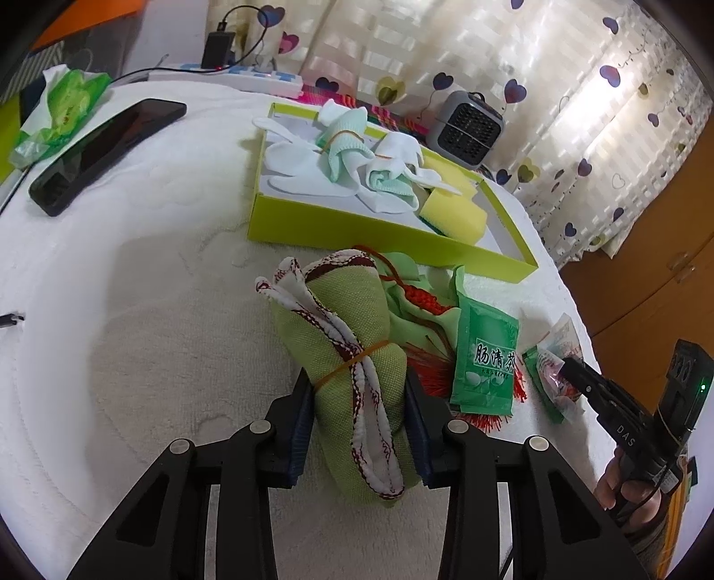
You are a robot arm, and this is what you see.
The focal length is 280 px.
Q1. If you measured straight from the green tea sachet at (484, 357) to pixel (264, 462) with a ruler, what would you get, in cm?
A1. They're about 14.8 centimetres apart.

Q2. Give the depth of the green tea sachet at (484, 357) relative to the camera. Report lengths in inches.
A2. Looks like 6.5 inches.

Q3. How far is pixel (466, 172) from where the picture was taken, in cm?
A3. It's roughly 30.1 centimetres from the lens.

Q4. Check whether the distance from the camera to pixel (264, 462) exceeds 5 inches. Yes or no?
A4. no

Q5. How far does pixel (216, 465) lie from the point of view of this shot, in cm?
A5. 6.2 centimetres.

